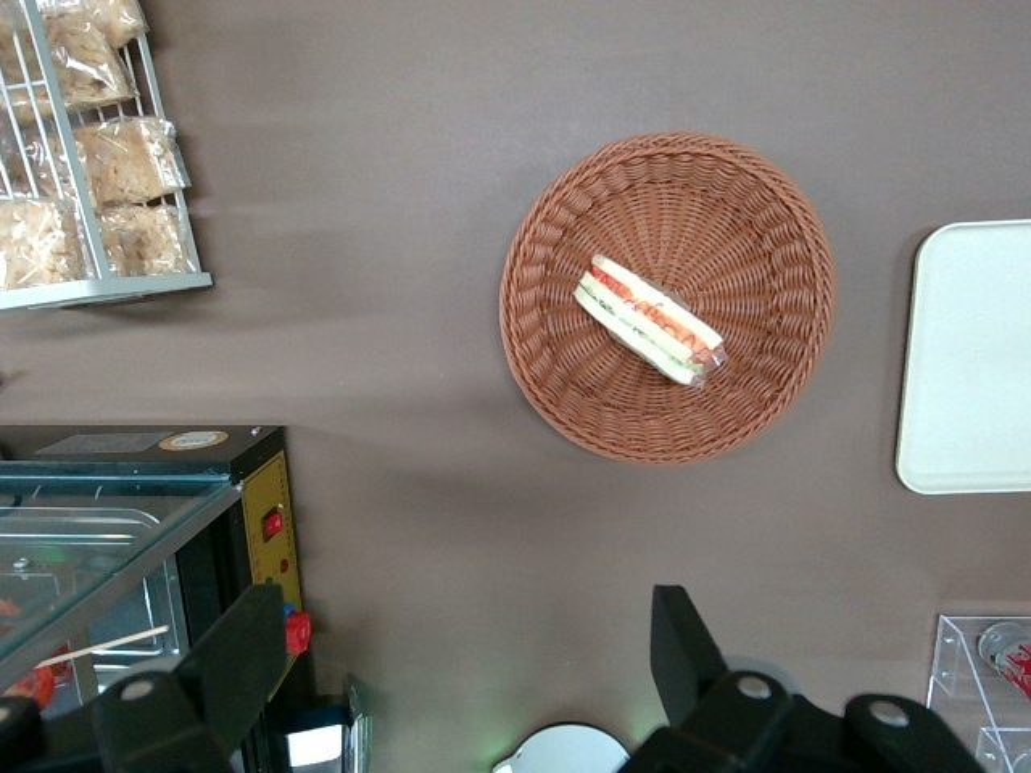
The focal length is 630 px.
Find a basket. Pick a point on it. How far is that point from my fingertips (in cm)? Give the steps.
Where the fingertips would meet: at (473, 594), depth ≈ 16.3 cm
Basket: at (757, 210), depth ≈ 55.3 cm
Forward = object depth - fingertip depth = 55.3 - 16.3 = 39.0 cm
Right of the fingertips ≈ 22.4 cm
Down from the fingertips ≈ -21.7 cm
Straight-line distance = √(forward² + right² + down²) = √(39.0² + 22.4² + (-21.7)²) = 49.9 cm
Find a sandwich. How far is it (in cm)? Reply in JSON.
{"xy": [650, 319], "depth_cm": 52.0}
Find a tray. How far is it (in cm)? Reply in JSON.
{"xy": [975, 355], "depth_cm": 60.1}
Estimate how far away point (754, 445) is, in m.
0.64
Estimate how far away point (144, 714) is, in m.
0.10
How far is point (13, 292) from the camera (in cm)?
42.7
